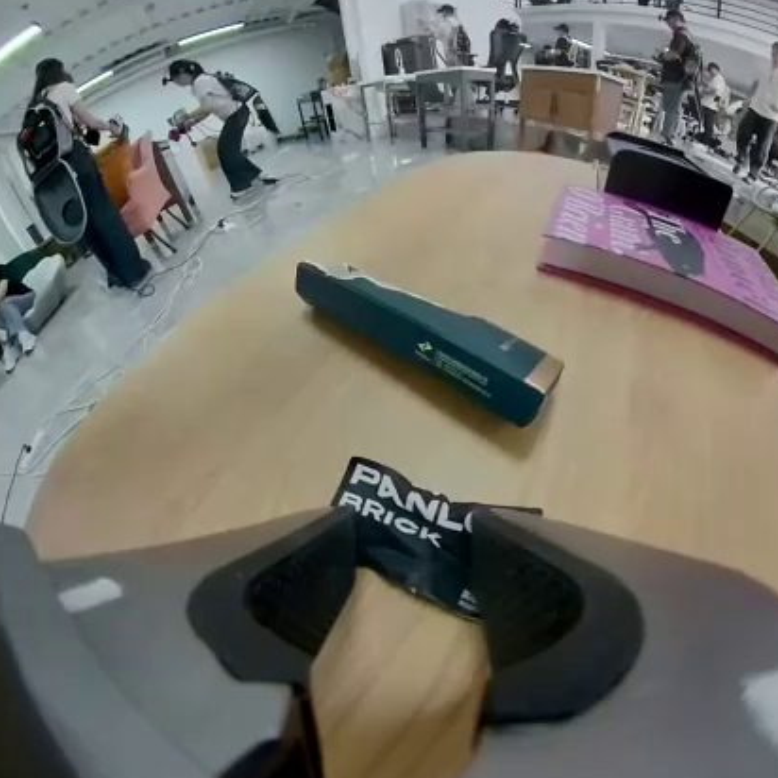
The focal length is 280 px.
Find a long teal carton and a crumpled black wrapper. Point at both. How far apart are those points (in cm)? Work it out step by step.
Long teal carton: pixel (427, 337), depth ≈ 13.4 cm
Crumpled black wrapper: pixel (395, 505), depth ≈ 11.9 cm
Difference in the image plane ≈ 7.7 cm
Depth difference = 13.4 - 11.9 = 1.5 cm
Distance = √(difference in the image plane² + depth difference²) = √(7.7² + 1.5²) = 7.8 cm
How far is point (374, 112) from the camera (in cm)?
314.0
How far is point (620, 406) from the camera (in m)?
0.13
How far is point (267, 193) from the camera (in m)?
2.06
